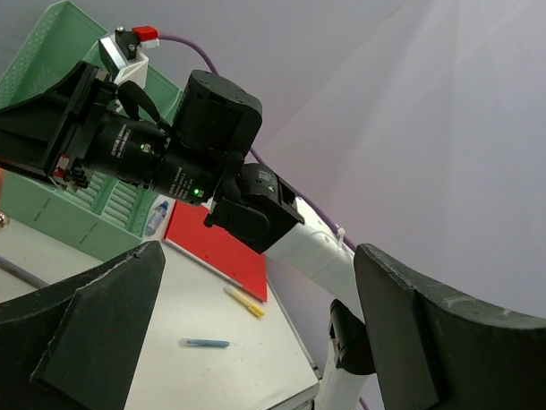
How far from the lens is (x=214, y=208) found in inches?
12.46

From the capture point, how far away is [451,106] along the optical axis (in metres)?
0.858

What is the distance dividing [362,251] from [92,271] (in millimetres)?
96

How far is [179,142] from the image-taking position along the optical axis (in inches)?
12.24

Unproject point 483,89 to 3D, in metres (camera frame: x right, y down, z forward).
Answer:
(0.493, -0.271, 0.822)

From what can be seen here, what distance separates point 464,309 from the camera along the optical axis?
0.077m

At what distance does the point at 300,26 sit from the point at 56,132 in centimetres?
76.9

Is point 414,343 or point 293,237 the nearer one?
point 414,343

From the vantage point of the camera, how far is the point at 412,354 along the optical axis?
0.292ft

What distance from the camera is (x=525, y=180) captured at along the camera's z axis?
74.8cm

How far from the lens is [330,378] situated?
50.9cm

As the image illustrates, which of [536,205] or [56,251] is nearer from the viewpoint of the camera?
[56,251]

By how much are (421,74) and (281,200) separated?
2.482 feet

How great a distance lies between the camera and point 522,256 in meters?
0.734

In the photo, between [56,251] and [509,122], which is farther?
[509,122]

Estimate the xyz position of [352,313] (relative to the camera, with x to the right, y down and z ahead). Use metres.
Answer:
(0.105, 0.144, 0.463)

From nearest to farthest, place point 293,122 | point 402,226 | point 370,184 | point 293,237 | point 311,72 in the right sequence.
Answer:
1. point 293,237
2. point 402,226
3. point 370,184
4. point 311,72
5. point 293,122

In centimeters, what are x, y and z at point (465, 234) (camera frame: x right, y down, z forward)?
(44.2, 6.9, 80.2)

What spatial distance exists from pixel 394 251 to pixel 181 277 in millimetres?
526

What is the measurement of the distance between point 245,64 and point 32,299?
2.955 feet

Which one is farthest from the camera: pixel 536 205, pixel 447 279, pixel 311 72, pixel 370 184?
pixel 311 72

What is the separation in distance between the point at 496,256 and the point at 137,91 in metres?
0.785

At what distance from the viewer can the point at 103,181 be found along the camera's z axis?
0.784 metres
